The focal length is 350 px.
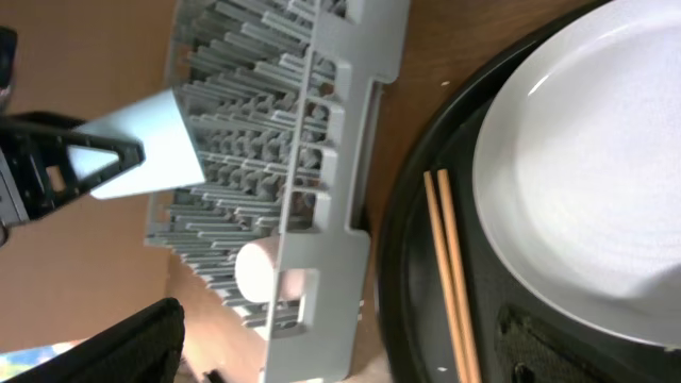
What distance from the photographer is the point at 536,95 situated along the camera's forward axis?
233mm

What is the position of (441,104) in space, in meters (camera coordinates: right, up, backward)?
(0.091, 0.076, -0.304)

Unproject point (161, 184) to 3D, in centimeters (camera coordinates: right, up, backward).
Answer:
(-13.6, 0.5, -26.6)

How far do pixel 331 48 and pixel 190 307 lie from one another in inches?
25.77

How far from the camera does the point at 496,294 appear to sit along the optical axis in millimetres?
250

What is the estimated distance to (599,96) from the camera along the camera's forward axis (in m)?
0.210

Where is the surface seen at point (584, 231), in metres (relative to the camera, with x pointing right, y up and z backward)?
(0.153, -0.025, -0.212)

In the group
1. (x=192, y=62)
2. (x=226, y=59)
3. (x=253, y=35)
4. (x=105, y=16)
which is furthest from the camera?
(x=105, y=16)

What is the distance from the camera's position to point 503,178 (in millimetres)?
247

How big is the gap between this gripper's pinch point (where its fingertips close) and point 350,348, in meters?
0.296

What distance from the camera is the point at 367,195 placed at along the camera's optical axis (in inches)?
14.22

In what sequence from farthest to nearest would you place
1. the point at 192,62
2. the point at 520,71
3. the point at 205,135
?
the point at 205,135 → the point at 192,62 → the point at 520,71

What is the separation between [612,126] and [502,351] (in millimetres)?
185

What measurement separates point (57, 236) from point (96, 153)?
2.178 ft

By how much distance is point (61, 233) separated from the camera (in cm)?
73.3

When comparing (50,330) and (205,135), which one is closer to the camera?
(205,135)

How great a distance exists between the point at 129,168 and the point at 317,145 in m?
0.148

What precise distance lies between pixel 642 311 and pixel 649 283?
16mm

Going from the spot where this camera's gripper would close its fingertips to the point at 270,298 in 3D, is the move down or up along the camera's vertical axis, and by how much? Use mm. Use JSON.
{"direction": "down", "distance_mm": 59}

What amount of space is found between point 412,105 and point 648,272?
0.213 meters

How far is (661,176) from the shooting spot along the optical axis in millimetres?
187

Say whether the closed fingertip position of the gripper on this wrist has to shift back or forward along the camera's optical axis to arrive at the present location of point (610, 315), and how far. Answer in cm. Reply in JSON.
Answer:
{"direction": "forward", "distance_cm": 9.7}

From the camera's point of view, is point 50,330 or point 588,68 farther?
point 50,330

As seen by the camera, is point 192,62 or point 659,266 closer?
point 659,266

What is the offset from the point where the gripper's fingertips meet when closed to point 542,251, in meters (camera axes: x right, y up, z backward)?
(0.136, -0.006, -0.133)

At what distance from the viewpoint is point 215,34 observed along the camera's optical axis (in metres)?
0.597

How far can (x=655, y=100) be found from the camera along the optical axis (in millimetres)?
190
